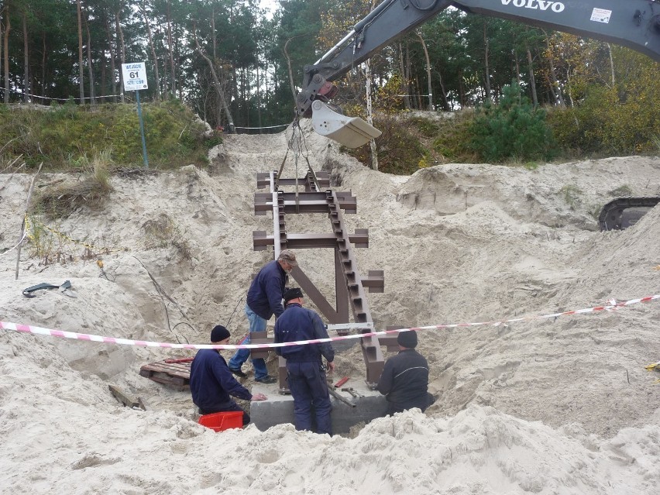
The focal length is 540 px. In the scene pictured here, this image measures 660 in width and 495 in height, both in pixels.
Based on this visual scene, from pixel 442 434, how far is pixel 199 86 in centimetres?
3597

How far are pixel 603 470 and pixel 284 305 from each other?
412cm

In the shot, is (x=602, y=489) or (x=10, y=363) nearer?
(x=602, y=489)

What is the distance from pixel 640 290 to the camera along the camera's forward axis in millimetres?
5781

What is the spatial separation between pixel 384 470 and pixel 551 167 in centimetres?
1035

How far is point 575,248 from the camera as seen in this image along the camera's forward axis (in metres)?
8.66

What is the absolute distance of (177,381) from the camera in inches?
257

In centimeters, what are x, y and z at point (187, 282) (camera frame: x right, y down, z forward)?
(-250, 61, 954)

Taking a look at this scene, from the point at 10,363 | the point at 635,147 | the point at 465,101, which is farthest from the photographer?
the point at 465,101

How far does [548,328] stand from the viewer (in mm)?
5910

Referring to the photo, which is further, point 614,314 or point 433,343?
point 433,343

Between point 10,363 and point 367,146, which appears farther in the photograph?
point 367,146

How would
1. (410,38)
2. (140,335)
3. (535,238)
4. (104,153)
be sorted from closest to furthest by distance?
(140,335) → (535,238) → (104,153) → (410,38)

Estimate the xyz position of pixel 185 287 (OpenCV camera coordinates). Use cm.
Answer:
(-250, 70, 938)

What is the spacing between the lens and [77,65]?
30062 mm

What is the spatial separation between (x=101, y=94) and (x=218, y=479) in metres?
33.0

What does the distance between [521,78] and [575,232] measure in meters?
25.2

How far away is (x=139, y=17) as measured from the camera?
1283 inches

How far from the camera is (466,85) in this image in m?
31.7

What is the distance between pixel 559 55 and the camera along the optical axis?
75.0 feet

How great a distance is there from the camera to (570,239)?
960 centimetres

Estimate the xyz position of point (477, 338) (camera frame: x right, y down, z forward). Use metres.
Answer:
(1.88, 1.15, 6.91)

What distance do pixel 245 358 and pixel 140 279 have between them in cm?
246
